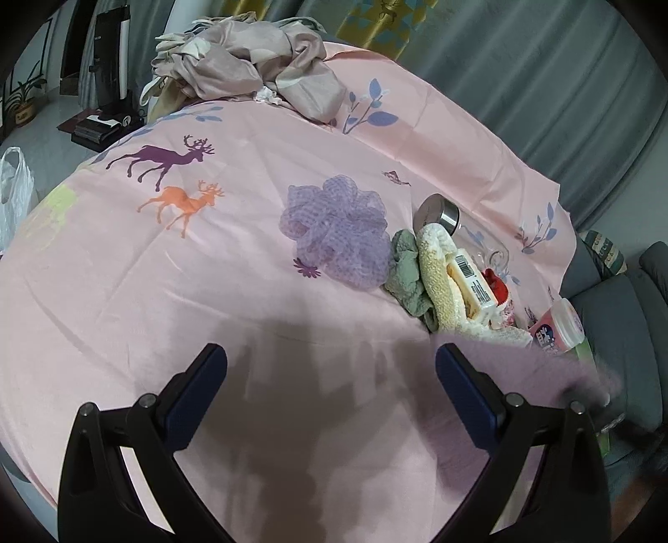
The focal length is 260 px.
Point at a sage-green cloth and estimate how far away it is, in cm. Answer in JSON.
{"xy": [407, 272], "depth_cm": 20.2}
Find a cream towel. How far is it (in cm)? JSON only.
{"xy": [439, 275], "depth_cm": 19.6}
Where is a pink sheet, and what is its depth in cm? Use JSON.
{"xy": [208, 267], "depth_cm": 16.7}
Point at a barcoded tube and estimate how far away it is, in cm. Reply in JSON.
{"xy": [471, 280], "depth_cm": 21.5}
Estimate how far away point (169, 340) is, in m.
0.125
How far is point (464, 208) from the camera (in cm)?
54.0
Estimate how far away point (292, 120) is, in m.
0.379
